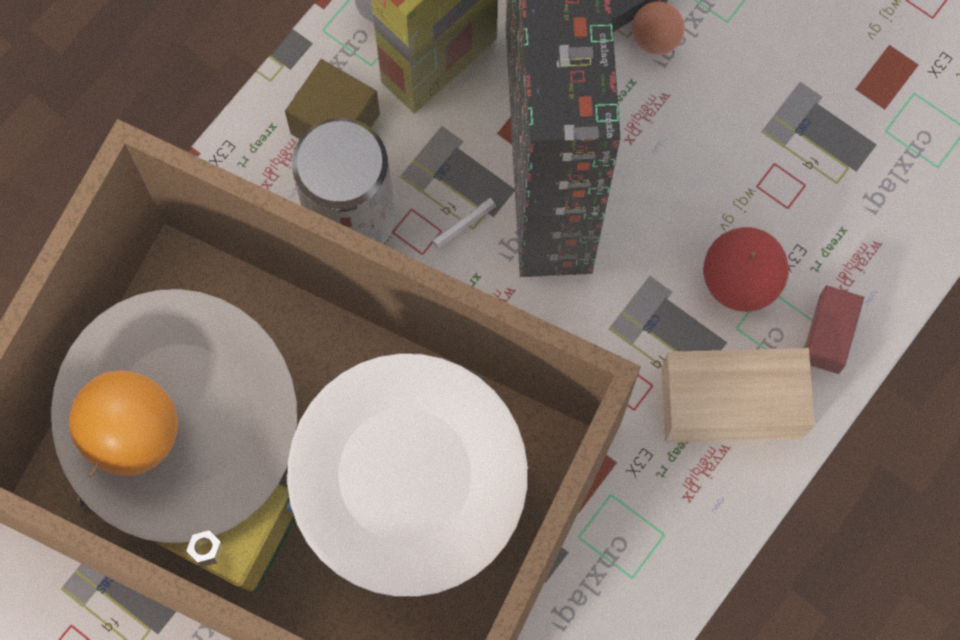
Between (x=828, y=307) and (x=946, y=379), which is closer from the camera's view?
(x=828, y=307)

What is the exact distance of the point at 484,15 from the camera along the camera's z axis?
4.586 ft

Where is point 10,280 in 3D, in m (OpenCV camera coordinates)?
(-0.525, -0.044, 2.146)

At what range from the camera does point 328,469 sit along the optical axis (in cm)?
123.0

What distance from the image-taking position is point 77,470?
1.27 metres

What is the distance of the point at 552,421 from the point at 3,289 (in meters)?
0.97

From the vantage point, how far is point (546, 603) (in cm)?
134.9

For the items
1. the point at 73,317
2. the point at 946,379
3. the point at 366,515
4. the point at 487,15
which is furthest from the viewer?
the point at 946,379

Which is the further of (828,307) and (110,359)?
(828,307)

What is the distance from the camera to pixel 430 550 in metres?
1.24

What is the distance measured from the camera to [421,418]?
1.25m

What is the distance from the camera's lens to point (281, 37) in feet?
7.30

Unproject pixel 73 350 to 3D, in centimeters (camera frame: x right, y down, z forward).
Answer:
(-26.9, 2.0, 127.0)

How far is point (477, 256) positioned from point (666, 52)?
0.21 meters

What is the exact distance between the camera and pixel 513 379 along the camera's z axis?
1.36 meters

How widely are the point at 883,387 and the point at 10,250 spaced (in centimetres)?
98.5

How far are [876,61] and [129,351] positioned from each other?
605 millimetres
